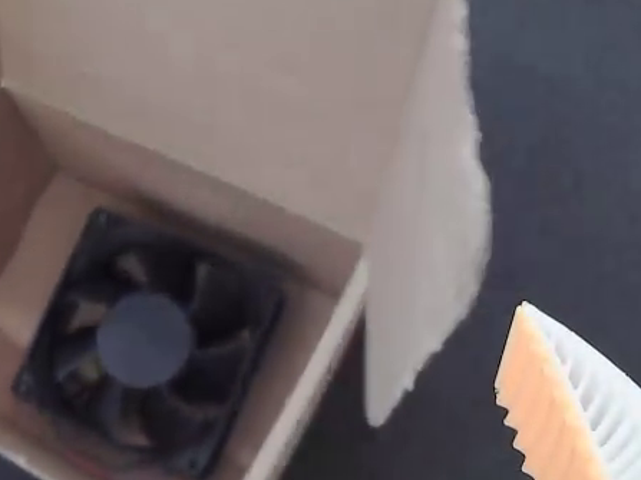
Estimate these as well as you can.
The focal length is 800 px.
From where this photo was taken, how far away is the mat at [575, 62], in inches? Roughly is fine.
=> 15 in
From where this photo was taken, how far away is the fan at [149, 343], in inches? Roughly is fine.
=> 13 in
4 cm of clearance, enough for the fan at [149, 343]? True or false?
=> False
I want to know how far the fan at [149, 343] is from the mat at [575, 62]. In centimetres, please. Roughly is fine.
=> 27 cm
